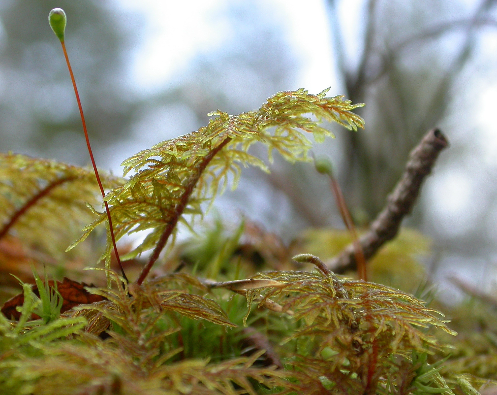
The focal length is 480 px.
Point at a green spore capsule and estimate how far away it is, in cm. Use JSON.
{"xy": [57, 22], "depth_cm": 3.7}
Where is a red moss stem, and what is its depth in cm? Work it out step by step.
Pixel: (92, 158)
Edges: (62, 41), (126, 281)
Apparent span = √((126 − 62)² + (281 − 41)²) = 248 px
Actual span ≈ 1.9 cm
Depth = focal length × actual span ÷ apparent span = 480 × 1.9 ÷ 248 = 3.7 cm
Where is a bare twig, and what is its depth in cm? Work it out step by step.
Pixel: (396, 202)
Edges: (343, 272), (443, 135)
Apparent span = √((443 − 343)² + (272 − 135)²) = 170 px
Actual span ≈ 1.8 cm
Depth = focal length × actual span ÷ apparent span = 480 × 1.8 ÷ 170 = 5.1 cm
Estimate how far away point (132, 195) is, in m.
0.038
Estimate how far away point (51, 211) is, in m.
0.061
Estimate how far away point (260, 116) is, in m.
0.039
